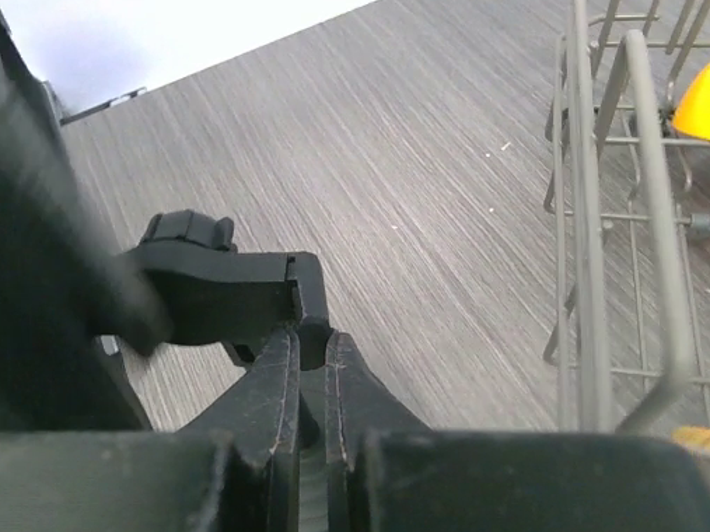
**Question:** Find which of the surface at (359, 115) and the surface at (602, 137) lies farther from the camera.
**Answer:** the surface at (359, 115)

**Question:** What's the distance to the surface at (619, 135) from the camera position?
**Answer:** 16 in

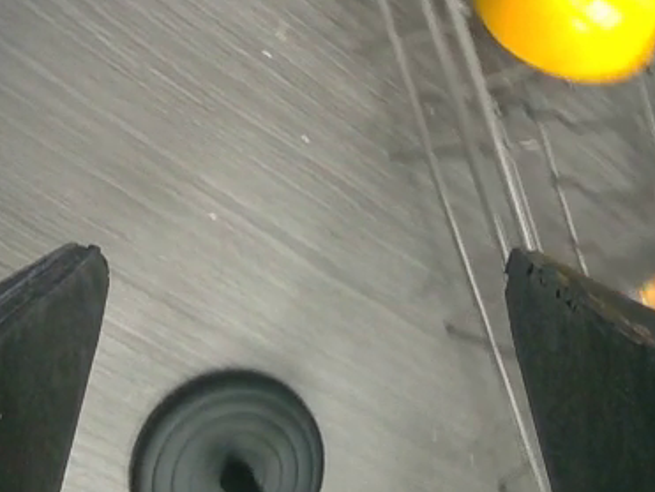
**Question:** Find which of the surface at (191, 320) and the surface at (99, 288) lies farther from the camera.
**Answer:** the surface at (191, 320)

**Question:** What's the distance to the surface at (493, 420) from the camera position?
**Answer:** 19 in

